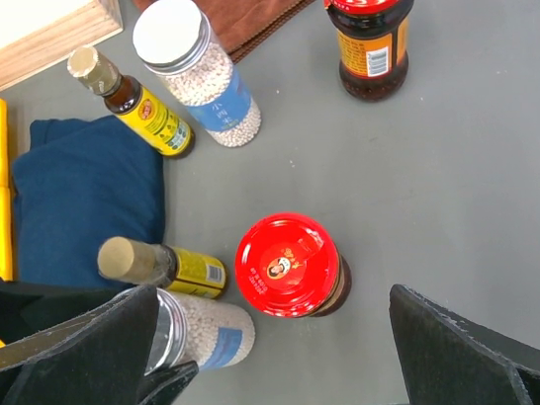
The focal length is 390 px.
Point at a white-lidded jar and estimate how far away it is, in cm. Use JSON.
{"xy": [205, 331], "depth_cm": 28.2}
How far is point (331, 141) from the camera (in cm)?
39.3
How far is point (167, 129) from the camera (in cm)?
38.2
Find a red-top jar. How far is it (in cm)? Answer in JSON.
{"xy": [293, 271], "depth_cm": 23.8}
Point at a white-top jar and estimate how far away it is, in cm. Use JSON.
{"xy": [176, 41], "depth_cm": 28.0}
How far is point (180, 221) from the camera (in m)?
0.419
